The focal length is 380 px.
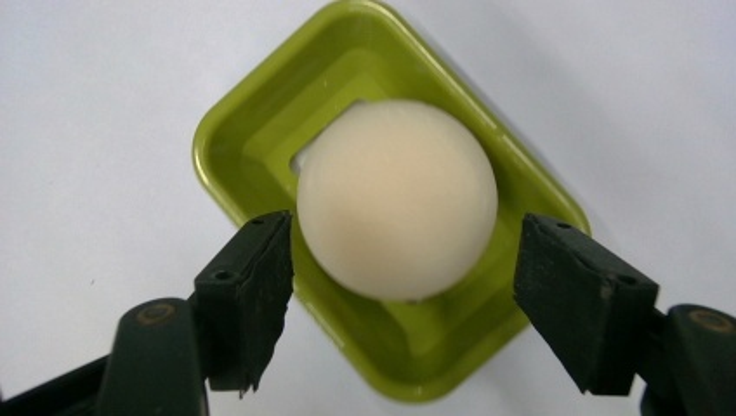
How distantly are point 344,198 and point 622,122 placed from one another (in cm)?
12.0

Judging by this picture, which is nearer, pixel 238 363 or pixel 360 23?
pixel 238 363

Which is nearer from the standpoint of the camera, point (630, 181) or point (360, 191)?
point (360, 191)

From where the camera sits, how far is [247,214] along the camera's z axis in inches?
5.22

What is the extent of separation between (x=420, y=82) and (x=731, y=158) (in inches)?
4.97

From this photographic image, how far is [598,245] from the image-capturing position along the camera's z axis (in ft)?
0.26

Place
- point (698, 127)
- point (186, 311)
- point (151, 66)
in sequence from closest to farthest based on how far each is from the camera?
point (186, 311) < point (698, 127) < point (151, 66)

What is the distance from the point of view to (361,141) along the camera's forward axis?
0.12m

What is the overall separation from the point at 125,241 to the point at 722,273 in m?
0.25

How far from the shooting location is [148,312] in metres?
0.06

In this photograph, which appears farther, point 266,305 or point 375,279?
point 375,279

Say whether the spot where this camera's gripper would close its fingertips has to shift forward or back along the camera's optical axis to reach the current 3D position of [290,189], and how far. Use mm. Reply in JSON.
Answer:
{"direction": "forward", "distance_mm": 44}

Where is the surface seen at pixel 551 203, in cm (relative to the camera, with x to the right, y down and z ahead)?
(6.1, -0.1, 12.5)

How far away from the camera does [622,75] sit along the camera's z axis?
5.97 inches

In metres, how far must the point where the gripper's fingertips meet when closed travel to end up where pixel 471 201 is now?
0.02

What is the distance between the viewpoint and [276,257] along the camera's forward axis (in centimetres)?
8.4

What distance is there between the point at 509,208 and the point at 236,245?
4.18 inches

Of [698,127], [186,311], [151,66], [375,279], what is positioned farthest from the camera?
[151,66]

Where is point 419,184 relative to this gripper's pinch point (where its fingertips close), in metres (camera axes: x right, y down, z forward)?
(0.007, -0.014, 0.002)

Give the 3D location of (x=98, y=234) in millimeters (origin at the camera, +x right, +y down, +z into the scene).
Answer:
(-124, 13, 172)

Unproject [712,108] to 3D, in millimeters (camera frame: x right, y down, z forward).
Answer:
(136, -39, 148)

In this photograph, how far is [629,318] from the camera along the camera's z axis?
2.56 inches

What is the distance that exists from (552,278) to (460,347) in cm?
5.8

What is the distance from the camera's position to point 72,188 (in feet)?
0.57

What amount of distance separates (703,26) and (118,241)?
0.26m

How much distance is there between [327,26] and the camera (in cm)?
13.1

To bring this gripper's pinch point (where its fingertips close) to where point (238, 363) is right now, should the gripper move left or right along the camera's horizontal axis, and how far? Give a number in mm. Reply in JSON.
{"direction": "left", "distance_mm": 32}
